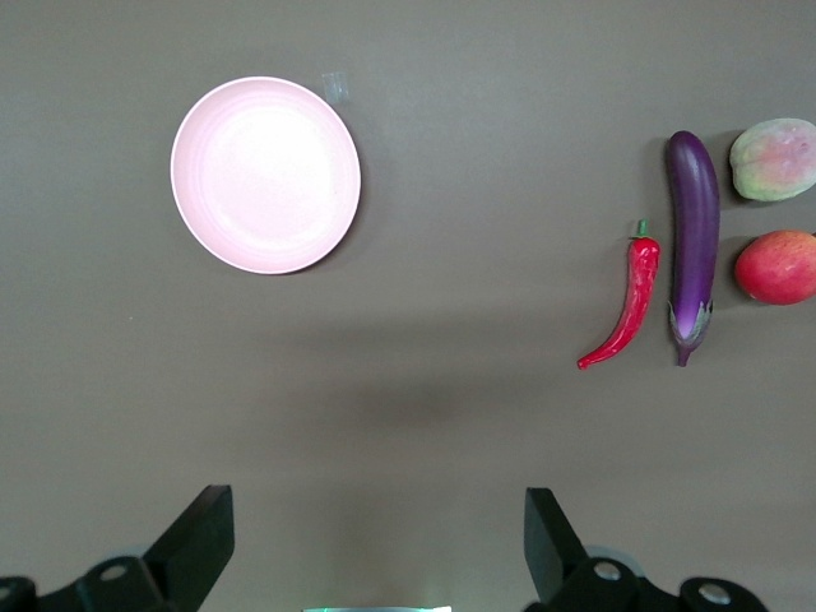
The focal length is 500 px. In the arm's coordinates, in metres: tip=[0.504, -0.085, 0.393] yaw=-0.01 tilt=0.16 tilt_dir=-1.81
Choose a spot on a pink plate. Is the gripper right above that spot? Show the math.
Pink plate: pixel (264, 165)
Spot straight below the gripper: (414, 282)
Gap right in the image: about -0.157 m
Gap up in the image: about 0.129 m
Image right, in the arm's axes = (cos(yaw), sin(yaw)) = (cos(-0.01), sin(-0.01)) = (1.000, -0.010)
Image up, in the arm's axes = (-sin(yaw), cos(yaw)) = (0.010, 1.000)
Move = gap right * image right + gap up * image up = -0.157 * (1.000, -0.010) + 0.129 * (0.010, 1.000) = (-0.156, 0.131) m
Goal = tip + move = (0.504, -0.085) + (-0.156, 0.131) = (0.348, 0.046) m
Distance to move = sqrt((-0.156)^2 + 0.131^2) = 0.204 m
Lined up (within 0.02 m)? 0.204 >= 0.02, so no
